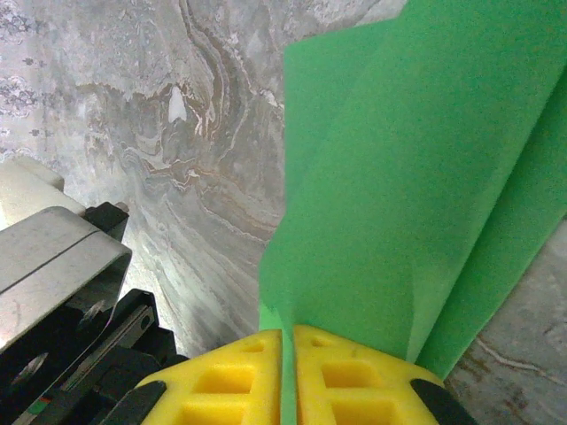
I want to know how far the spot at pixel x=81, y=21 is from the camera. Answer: 31.1 cm.
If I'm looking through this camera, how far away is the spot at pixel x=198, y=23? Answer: 15.0 cm.
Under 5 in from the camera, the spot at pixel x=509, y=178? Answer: Yes.
